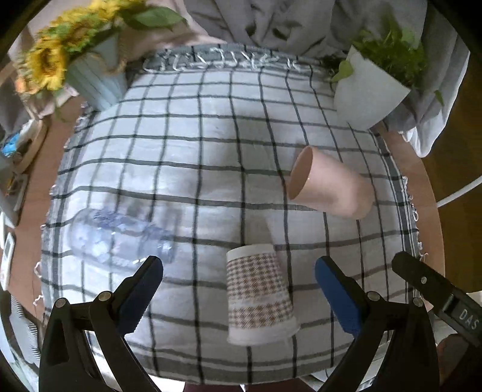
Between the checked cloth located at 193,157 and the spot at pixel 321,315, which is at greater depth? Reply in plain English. the checked cloth located at 193,157
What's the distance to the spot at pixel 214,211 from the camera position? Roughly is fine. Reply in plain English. I'd estimate 23 centimeters.
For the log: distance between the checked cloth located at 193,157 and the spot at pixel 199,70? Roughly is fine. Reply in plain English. 25 centimeters or so.
